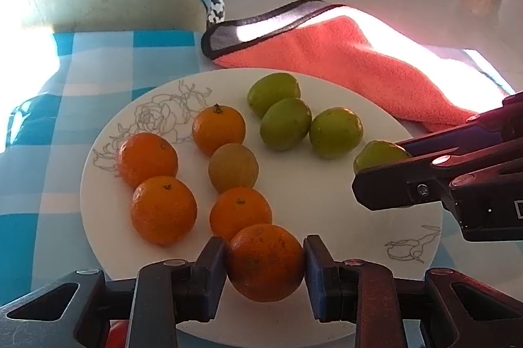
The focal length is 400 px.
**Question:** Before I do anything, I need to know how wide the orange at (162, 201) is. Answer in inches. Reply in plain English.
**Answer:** Approximately 1.2 inches.

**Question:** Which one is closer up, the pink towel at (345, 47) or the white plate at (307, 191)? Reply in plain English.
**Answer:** That's the white plate.

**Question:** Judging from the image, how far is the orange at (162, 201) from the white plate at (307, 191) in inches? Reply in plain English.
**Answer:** It comes to 3.4 inches.

